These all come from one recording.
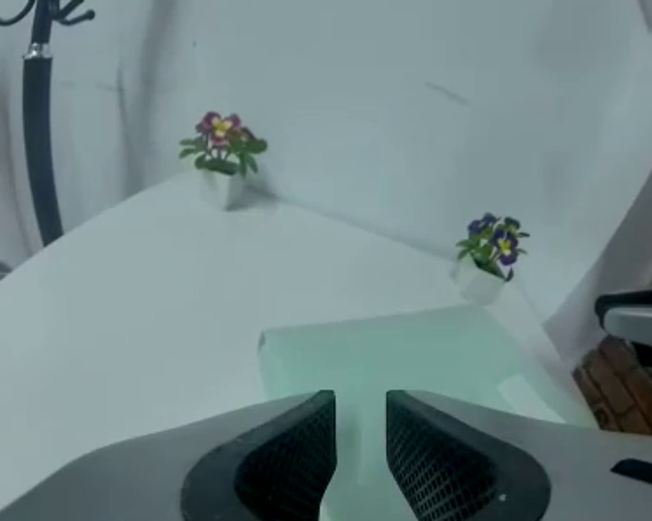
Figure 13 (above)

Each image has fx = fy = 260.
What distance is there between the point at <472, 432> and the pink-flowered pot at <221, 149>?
About 42.6 cm.
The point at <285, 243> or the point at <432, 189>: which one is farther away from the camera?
the point at <432, 189>
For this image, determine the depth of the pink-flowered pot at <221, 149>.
Maybe 37.1 cm.
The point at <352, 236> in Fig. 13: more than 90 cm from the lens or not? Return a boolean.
false
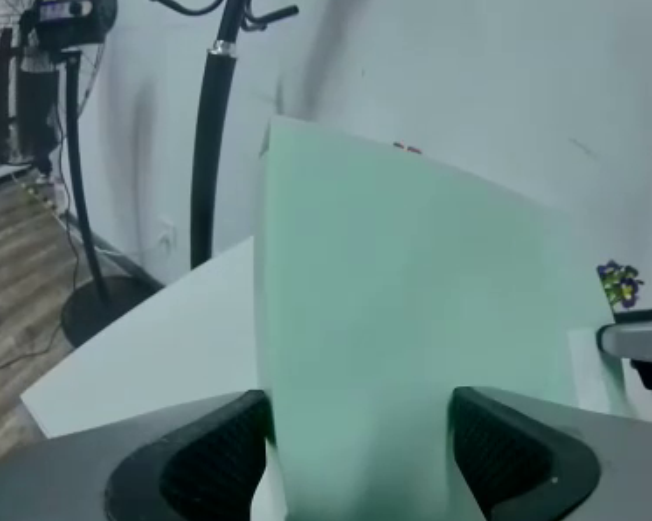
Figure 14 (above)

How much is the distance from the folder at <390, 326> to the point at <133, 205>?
roughly 119.8 cm
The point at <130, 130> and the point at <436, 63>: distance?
99.1 cm or so.
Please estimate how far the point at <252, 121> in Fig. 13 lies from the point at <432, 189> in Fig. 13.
Roughly 37.5 cm in a straight line.
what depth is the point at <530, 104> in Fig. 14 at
Around 37.9 cm.
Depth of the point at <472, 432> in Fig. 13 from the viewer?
Approximately 5.6 cm.
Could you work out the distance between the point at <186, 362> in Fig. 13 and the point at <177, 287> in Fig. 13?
Approximately 9.8 cm.
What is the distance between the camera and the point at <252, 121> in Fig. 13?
Somewhere near 47.0 cm.
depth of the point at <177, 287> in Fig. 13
Looks like 28.1 cm.
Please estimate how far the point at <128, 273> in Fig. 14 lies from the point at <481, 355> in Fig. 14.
Estimated: 145.9 cm.
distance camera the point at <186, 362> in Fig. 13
21.5 cm from the camera.
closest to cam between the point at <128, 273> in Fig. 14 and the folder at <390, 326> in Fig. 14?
The folder at <390, 326> in Fig. 14 is nearer.
